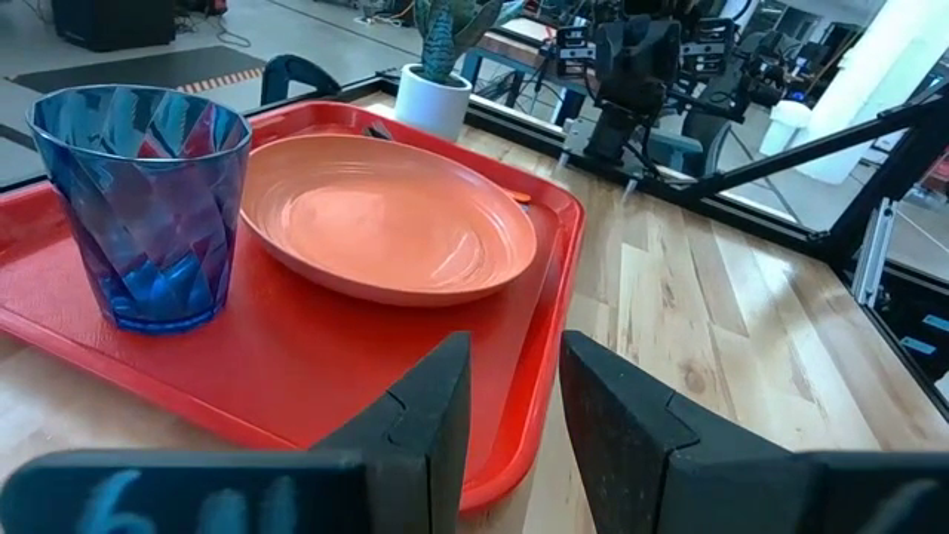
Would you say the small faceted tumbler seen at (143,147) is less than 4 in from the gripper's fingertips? No.
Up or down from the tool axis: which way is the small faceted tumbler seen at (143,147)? Up.
